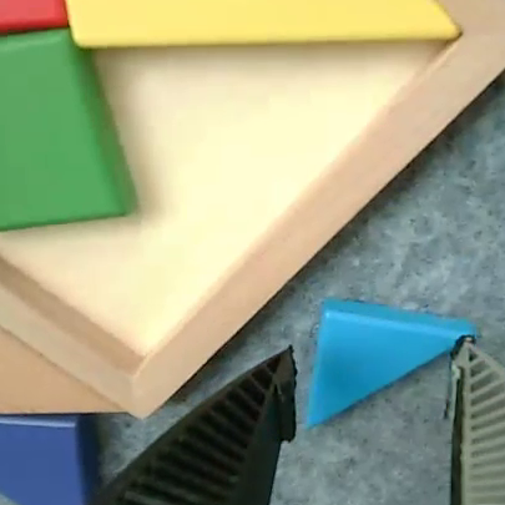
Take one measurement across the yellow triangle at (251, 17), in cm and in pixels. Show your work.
Real size ≈ 6.6 cm
Edges: (69, 17), (450, 17)
Size in pixels = 450 − 69 = 381 px
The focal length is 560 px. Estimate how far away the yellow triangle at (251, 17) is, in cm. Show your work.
Depth = focal length × real size / size in pixels = 560 × 6.6 / 381 = 9.7 cm
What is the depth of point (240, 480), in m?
0.09
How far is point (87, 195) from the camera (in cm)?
11.2
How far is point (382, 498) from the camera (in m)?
0.16
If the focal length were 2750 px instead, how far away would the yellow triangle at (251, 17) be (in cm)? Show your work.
Depth = focal length × real size / size in pixels = 2750 × 6.6 / 381 = 47.6 cm
